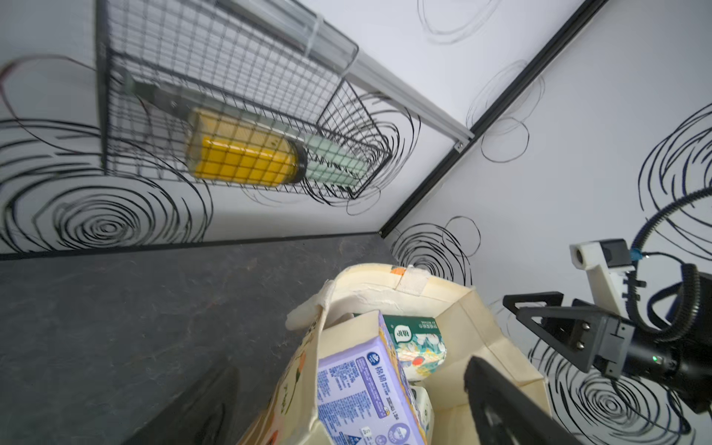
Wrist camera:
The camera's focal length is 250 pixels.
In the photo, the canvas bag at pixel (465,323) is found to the right of the gripper.
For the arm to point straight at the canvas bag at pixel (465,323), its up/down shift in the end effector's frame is 0.191 metres down.
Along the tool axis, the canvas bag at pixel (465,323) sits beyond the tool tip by 0.196 metres.
